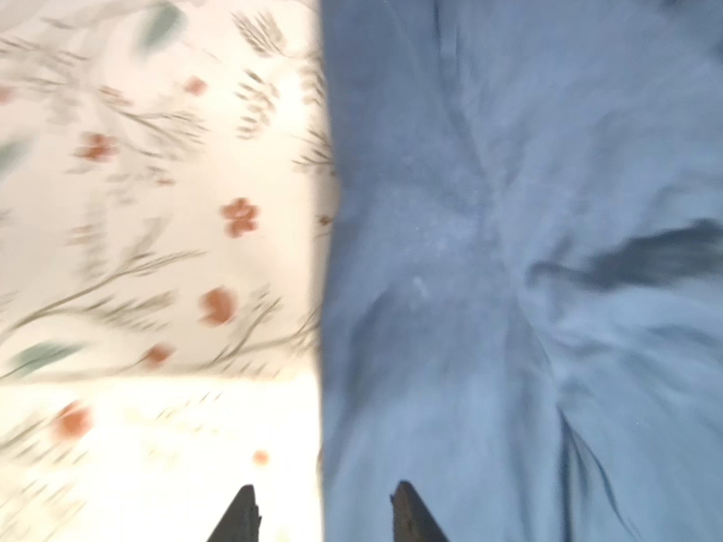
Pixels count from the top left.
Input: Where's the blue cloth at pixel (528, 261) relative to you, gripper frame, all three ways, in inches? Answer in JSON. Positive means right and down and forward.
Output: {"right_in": 3.6, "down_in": -1.3, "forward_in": 3.3}
